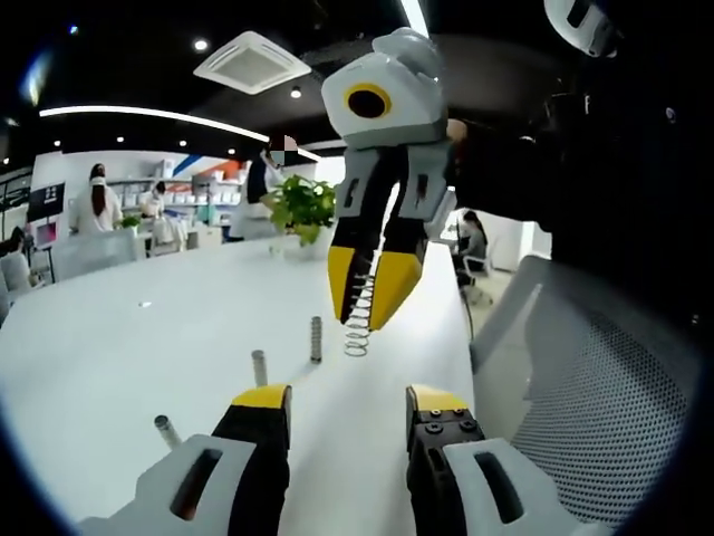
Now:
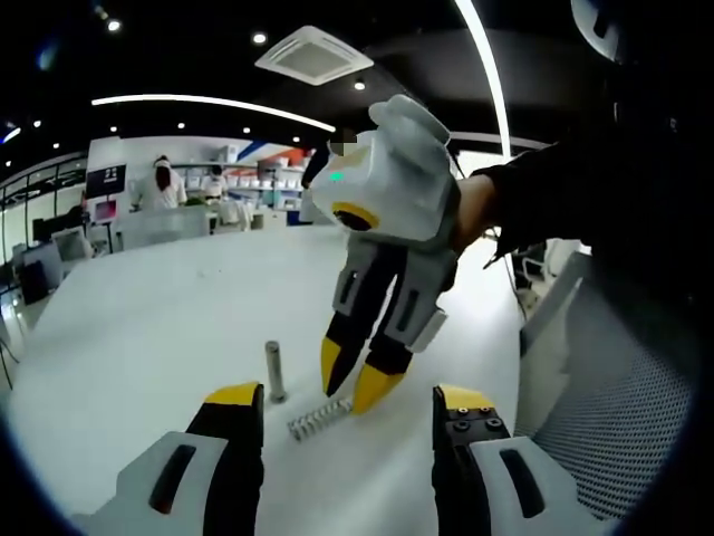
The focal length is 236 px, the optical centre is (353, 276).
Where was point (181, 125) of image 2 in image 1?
[120, 139]
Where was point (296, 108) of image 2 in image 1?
[231, 119]
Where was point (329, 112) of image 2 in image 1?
[264, 122]
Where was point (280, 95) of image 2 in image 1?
[217, 105]
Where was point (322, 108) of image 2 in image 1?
[258, 119]
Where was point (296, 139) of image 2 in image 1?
[231, 150]
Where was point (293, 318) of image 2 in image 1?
[208, 359]
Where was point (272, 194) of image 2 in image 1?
[207, 210]
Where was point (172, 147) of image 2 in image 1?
[111, 163]
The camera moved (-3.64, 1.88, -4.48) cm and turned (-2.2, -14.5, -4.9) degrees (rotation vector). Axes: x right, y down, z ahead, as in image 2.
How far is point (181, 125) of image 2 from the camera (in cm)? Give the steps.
Same point in image 1: (120, 139)
Lens distortion: too large to triangulate
Depth ≈ 291.5 cm
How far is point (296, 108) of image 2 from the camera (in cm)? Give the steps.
Same point in image 1: (231, 119)
Lens distortion: too large to triangulate
Depth ≈ 348.8 cm
